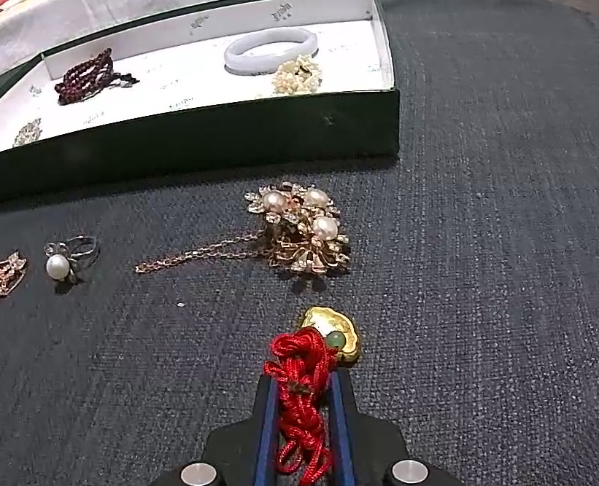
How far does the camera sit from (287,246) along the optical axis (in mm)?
162

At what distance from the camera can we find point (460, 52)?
11.36 inches

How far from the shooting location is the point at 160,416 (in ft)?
0.420

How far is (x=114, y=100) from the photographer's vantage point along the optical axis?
0.998ft

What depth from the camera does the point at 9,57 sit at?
23.52 inches

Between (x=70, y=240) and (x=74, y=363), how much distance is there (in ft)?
0.245

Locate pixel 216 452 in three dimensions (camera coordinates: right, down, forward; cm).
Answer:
(-1.7, 4.2, 8.1)

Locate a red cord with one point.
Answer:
(298, 393)

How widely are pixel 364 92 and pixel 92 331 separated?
0.474 ft

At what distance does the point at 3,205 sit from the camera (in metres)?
0.238

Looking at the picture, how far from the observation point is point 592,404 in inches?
4.18

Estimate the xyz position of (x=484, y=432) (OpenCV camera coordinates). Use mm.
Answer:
(52, 52, 109)

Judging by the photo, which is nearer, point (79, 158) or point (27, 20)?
point (79, 158)

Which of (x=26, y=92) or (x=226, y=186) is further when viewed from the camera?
(x=26, y=92)

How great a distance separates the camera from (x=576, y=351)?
120mm

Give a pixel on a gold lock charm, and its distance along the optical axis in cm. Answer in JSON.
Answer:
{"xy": [335, 336], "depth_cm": 13.2}

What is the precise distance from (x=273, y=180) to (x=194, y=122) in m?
0.045

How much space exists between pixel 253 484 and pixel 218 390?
0.209 feet

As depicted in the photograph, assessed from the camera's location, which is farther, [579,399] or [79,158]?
[79,158]
